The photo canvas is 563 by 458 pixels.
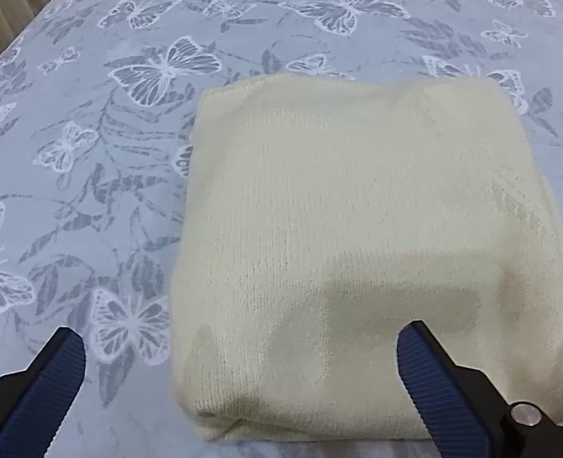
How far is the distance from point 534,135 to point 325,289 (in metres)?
0.29

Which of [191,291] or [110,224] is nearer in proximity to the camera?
[191,291]

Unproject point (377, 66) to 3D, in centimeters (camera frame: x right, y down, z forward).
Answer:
(10.4, -17.1, 42.8)

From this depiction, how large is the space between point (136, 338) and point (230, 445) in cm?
9.6

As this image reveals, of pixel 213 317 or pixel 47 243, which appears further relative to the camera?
pixel 47 243

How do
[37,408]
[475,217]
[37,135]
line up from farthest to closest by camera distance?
1. [37,135]
2. [475,217]
3. [37,408]

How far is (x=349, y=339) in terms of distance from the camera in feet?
0.65

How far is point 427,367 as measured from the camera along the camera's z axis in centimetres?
9.9

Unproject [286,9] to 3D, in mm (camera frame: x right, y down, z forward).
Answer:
(12, -296, 533)

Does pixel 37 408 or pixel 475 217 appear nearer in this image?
pixel 37 408

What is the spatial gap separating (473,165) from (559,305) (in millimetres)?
96

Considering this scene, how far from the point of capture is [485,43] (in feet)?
1.48

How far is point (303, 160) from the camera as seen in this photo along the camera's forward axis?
24.5 centimetres

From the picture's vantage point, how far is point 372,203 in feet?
0.74

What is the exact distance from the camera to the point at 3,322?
0.28m

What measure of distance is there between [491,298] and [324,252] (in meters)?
0.09

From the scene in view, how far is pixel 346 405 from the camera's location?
0.19 meters

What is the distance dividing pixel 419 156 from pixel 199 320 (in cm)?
15.5

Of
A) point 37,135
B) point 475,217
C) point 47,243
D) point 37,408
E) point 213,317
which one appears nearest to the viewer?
point 37,408

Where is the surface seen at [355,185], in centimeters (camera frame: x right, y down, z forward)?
(4.1, -2.3, 23.4)

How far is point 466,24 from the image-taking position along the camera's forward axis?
1.584 ft

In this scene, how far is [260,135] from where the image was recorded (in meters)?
0.26

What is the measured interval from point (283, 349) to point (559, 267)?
0.495ft
